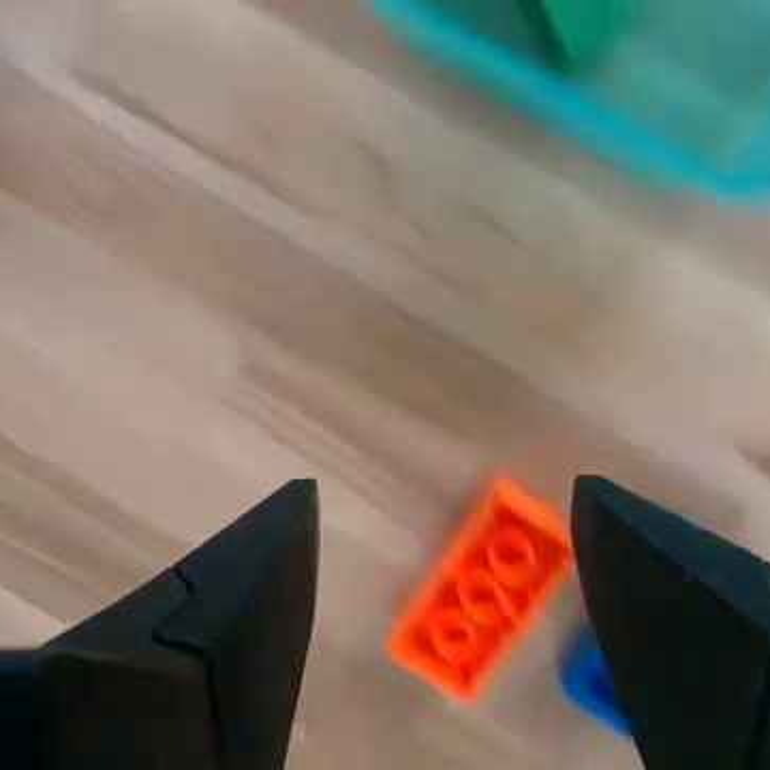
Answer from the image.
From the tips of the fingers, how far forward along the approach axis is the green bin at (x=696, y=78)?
That'd be 13 cm.

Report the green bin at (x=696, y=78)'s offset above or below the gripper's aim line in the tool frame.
You'd move 7 cm up.

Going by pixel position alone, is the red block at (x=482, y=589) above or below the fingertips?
The red block at (x=482, y=589) appears below the fingertips in the image.

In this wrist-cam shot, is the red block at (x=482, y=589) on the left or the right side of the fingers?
Hmm, right.

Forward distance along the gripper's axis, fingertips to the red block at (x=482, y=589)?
That'd be 8 cm.

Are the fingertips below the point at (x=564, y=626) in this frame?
No.

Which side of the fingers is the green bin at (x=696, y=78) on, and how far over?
Close to 8 cm to the right.

